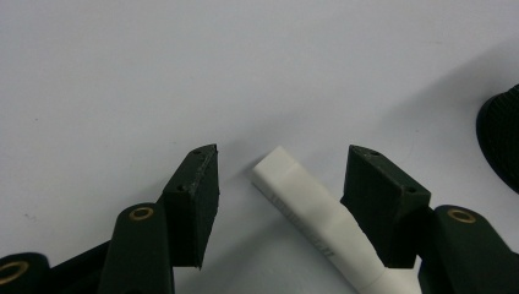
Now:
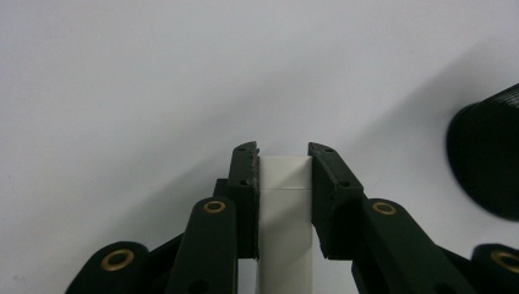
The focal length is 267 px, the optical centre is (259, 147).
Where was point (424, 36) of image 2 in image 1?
[450, 29]
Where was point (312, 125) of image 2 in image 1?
[339, 99]
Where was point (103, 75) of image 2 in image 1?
[138, 40]
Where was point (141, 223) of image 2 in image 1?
[161, 176]
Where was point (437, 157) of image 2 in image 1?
[469, 140]
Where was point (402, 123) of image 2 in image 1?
[430, 105]
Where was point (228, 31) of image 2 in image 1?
[259, 12]
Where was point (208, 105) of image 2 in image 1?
[237, 73]
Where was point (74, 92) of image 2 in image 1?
[108, 52]
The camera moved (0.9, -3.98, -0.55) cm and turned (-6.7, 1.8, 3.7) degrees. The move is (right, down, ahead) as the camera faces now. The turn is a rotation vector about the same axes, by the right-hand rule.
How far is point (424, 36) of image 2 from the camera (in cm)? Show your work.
In image 1: (450, 29)
Lens distortion: small
With the camera's turn undone = (450, 29) rotated by (6.7, -1.8, -3.7) degrees = (440, -20)
Parallax in y = -20 - 36 = -56 px
Pixels from centre = -20 - 147 = -167 px
Depth = (focal length * move down - pixels from centre * move ahead) / parallax = (267 * (-3.98) - (-167) * (-0.55)) / (-56) = (-1062.66 - 91.85) / (-56) = -1154.51 / (-56) = 20.6 cm
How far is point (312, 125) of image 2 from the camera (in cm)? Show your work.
In image 1: (339, 99)
Lens distortion: small
With the camera's turn undone = (339, 99) rotated by (6.7, -1.8, -3.7) degrees = (328, 62)
Parallax in y = 62 - 125 = -63 px
Pixels from centre = 62 - 147 = -85 px
Depth = (focal length * move down - pixels from centre * move ahead) / parallax = (267 * (-3.98) - (-85) * (-0.55)) / (-63) = (-1062.66 - 46.75) / (-63) = -1109.41 / (-63) = 17.6 cm
